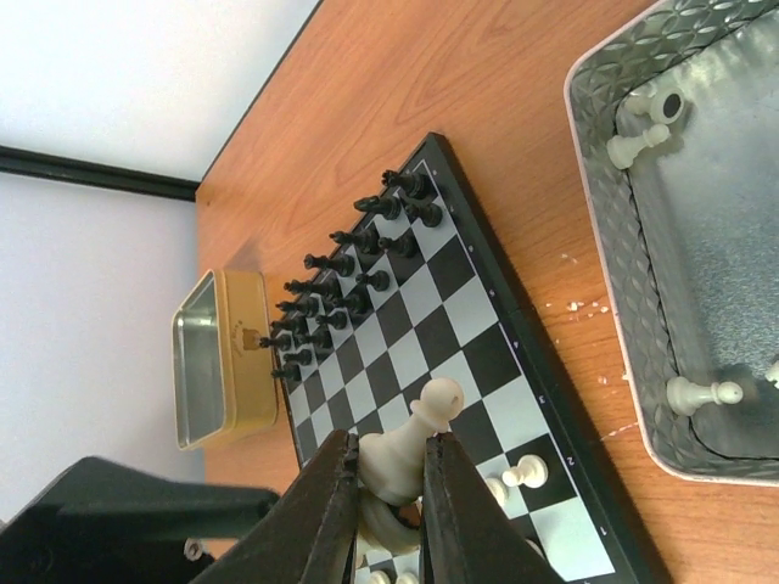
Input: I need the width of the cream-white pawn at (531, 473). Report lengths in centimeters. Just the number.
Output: 1.5
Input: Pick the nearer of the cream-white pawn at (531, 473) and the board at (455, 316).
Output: cream-white pawn
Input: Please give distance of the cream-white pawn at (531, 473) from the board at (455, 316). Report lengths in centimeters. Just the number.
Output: 9.9
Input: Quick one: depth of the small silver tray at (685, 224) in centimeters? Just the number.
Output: 20.5
